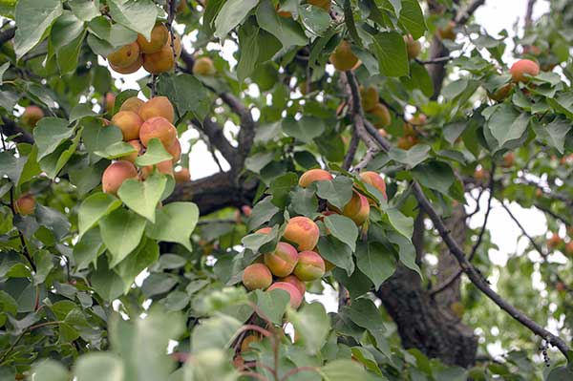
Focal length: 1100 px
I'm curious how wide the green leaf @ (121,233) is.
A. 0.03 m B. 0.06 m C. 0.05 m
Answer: B
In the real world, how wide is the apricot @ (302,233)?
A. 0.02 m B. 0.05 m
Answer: B
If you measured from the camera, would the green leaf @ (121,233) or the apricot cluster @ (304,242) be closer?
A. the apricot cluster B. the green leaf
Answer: B
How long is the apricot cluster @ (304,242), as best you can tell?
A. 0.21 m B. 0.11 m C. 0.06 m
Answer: A
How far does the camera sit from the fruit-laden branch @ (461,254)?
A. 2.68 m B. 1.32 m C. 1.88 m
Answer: C
